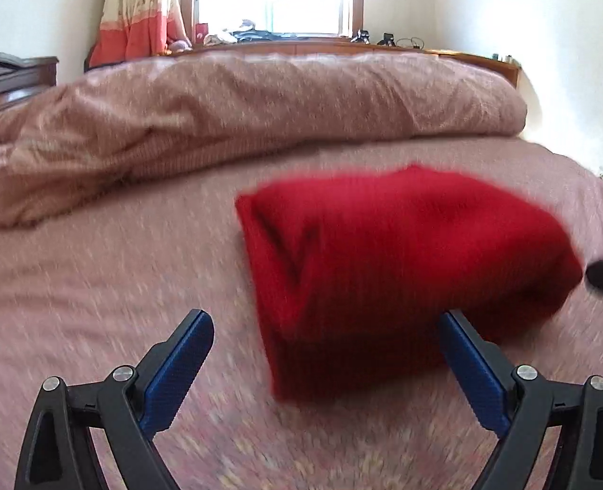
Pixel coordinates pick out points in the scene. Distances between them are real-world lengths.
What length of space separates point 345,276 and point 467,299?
6.2 centimetres

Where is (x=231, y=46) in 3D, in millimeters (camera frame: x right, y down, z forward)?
(-533, -1405, 1701)

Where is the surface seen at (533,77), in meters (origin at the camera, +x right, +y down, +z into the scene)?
(1.486, -1.078, 1.200)

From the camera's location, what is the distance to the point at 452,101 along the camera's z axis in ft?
1.716

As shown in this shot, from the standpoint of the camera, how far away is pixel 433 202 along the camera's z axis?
15.0 centimetres

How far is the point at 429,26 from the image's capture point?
1991 mm

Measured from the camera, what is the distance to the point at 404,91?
479mm

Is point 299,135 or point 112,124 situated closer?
point 112,124

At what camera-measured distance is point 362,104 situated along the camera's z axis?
455mm

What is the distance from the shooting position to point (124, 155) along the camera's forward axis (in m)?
0.356

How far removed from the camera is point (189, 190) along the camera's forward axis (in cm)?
38.7

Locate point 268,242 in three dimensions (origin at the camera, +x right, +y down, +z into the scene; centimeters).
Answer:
(-1.9, -0.1, 16.6)

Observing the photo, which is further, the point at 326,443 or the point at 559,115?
the point at 559,115

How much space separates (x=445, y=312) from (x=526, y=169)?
20.75 inches

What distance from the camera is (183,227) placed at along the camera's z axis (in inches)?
12.20

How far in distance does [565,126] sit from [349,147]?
5.481 ft

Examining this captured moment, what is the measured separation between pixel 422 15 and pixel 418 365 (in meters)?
3.025

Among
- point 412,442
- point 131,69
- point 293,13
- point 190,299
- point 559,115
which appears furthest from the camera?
point 293,13

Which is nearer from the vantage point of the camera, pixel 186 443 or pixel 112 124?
pixel 186 443

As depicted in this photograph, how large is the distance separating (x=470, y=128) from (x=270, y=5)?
2.325m

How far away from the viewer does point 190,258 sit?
0.871 feet

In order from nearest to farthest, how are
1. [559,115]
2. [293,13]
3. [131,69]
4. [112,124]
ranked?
[112,124] → [131,69] → [559,115] → [293,13]

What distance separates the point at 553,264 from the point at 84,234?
47.6 centimetres
